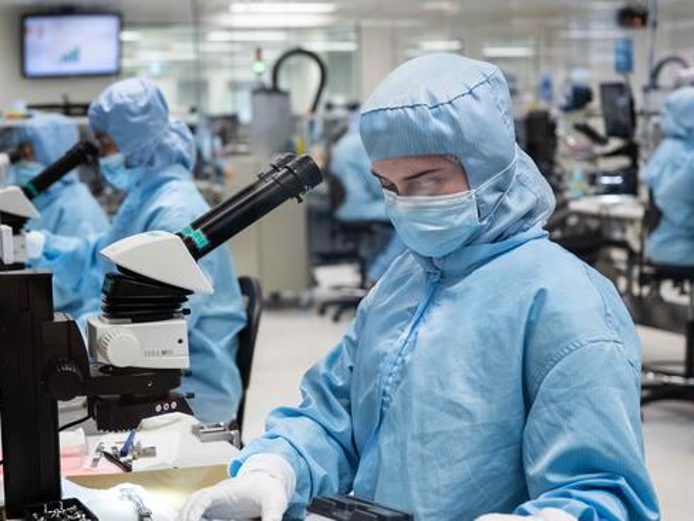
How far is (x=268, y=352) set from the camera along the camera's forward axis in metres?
6.09

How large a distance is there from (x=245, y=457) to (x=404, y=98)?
1.80ft

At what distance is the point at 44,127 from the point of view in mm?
4605

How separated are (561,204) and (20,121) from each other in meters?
2.93

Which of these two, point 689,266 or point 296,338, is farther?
point 296,338

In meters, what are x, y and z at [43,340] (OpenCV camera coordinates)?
(-0.42, 0.11, 1.47)

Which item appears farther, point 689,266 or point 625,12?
point 625,12

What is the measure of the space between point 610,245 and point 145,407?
4.21 m

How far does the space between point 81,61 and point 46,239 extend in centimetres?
585

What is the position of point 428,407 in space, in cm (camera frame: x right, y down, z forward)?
(11, 20, 142)

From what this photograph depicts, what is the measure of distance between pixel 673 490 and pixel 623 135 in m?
2.37

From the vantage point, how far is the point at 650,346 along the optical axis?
20.1 ft

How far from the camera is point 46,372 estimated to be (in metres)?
1.48

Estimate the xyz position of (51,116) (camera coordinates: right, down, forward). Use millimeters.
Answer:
(-1313, -642, 4742)

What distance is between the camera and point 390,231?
6687 mm

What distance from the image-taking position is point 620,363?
4.28ft

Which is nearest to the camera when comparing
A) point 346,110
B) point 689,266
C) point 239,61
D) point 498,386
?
point 498,386

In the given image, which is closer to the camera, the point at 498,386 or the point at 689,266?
the point at 498,386

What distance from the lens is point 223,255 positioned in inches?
107

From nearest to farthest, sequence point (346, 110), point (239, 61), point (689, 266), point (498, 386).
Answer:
1. point (498, 386)
2. point (689, 266)
3. point (346, 110)
4. point (239, 61)

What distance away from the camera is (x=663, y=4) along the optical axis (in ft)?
27.7

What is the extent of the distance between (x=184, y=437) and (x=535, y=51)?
22.4ft

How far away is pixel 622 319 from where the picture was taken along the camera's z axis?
1375 mm
